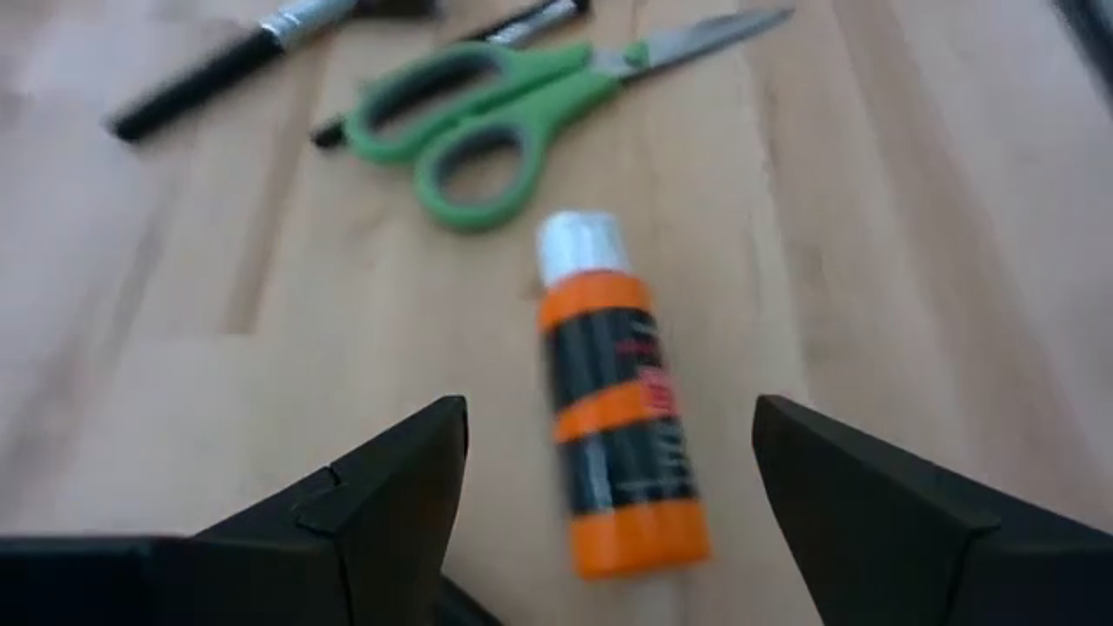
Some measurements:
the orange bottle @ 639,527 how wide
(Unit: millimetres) 30 mm
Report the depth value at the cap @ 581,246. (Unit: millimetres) 160 mm
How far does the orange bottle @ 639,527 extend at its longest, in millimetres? 96 mm
